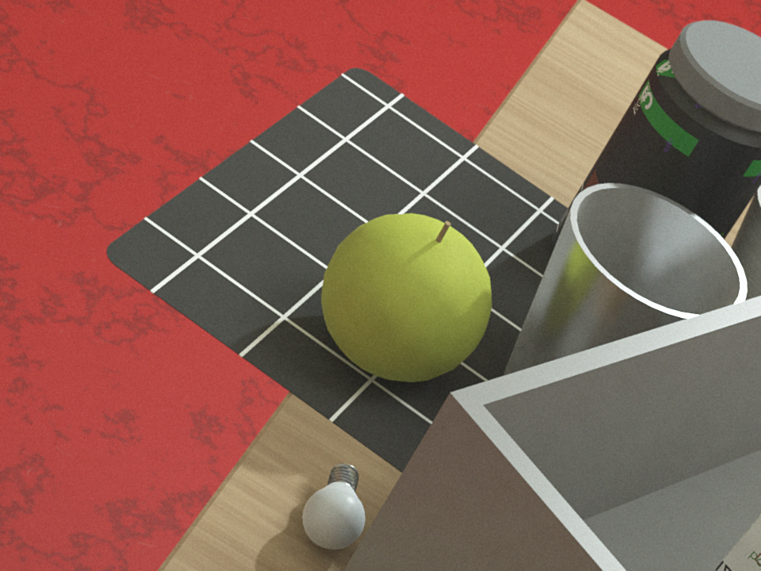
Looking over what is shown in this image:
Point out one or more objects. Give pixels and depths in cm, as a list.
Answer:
- bulb (335, 511): 82.0 cm

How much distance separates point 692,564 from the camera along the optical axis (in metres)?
0.914

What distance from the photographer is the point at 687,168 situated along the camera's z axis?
973 mm

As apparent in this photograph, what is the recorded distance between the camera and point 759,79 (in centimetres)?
97.0

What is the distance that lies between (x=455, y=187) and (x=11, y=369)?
90.7 cm

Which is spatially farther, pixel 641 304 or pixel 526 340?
pixel 526 340

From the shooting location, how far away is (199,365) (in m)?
1.983

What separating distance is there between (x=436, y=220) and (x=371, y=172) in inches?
5.12

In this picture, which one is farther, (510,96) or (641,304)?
(510,96)

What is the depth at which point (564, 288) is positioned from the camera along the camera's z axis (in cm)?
90.1

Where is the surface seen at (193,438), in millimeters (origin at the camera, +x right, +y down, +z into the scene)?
(-169, 139, 1907)

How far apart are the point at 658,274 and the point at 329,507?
0.219 m

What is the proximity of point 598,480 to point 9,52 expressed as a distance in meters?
1.464

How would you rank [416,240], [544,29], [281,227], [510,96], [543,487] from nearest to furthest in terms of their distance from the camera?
[543,487] → [416,240] → [281,227] → [510,96] → [544,29]

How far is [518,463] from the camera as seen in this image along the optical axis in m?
0.729

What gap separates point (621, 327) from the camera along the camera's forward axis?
88.8cm

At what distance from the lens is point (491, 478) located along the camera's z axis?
0.735 m

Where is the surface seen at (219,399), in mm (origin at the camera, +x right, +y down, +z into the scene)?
(-150, 106, 1959)
